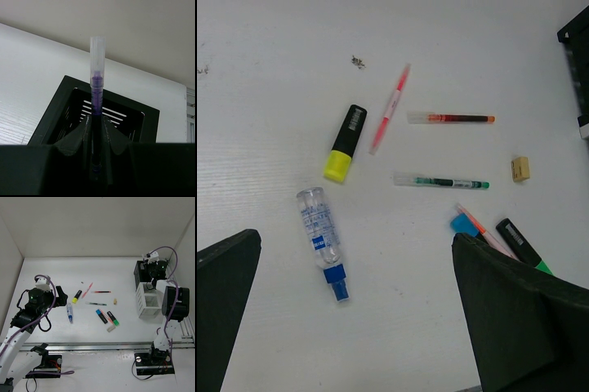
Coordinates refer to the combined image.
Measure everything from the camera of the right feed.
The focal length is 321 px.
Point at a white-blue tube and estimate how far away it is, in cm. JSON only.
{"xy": [318, 234], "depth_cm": 34.6}
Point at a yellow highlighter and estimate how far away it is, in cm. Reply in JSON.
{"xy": [345, 143], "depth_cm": 39.4}
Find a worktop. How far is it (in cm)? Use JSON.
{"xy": [205, 147], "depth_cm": 36.1}
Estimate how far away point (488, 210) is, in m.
0.445
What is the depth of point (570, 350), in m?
0.063
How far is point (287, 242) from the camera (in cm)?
36.2
